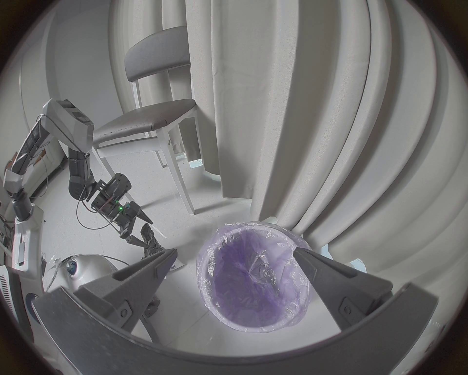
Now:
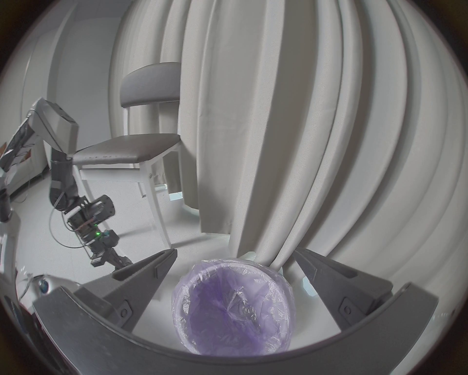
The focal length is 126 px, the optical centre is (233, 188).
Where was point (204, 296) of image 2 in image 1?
[228, 259]
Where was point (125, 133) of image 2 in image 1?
[137, 106]
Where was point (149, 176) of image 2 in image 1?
[167, 143]
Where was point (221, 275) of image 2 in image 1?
[245, 238]
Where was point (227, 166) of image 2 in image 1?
[248, 127]
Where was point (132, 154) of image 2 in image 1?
[147, 122]
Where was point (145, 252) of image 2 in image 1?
[169, 219]
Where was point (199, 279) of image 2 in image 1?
[224, 241]
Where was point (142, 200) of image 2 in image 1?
[163, 170]
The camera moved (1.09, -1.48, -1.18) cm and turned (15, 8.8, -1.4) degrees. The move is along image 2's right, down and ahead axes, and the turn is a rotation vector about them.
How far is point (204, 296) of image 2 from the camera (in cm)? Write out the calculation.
In image 1: (228, 259)
Lens distortion: too large to triangulate
Depth by eye ≈ 25.0 cm
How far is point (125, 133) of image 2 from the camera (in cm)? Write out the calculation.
In image 1: (137, 106)
Lens distortion: too large to triangulate
Depth by eye ≈ 54.9 cm
